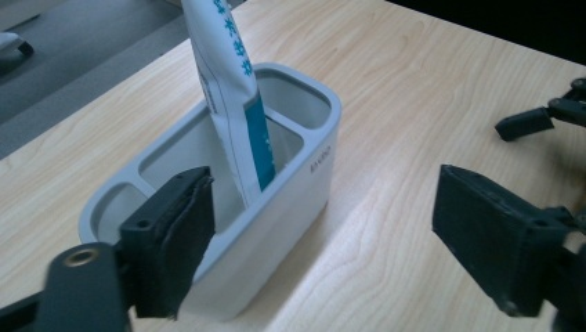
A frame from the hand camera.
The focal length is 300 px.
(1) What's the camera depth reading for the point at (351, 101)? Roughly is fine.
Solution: 334 mm
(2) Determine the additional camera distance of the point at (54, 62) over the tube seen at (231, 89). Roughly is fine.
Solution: 1218 mm
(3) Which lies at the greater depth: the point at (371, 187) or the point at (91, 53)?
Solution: the point at (91, 53)
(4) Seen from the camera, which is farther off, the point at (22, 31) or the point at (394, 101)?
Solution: the point at (22, 31)
